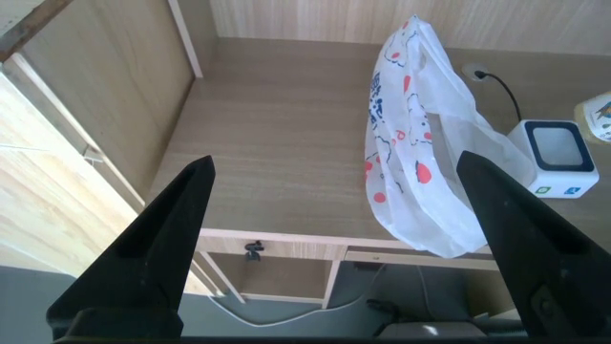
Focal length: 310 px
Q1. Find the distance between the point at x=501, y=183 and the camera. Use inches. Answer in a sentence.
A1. The estimated depth of the point at x=501, y=183 from the camera is 4.0 in.

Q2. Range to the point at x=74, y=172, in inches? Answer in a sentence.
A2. The estimated depth of the point at x=74, y=172 from the camera is 16.2 in.

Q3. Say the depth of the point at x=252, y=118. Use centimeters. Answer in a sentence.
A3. The point at x=252, y=118 sits 55.6 cm from the camera.

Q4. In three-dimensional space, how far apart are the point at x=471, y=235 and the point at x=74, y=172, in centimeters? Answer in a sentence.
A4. The direct distance between the point at x=471, y=235 and the point at x=74, y=172 works out to 50.4 cm.

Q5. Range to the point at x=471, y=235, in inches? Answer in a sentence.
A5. The distance from the camera to the point at x=471, y=235 is 14.9 in.

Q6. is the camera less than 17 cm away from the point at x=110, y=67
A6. no

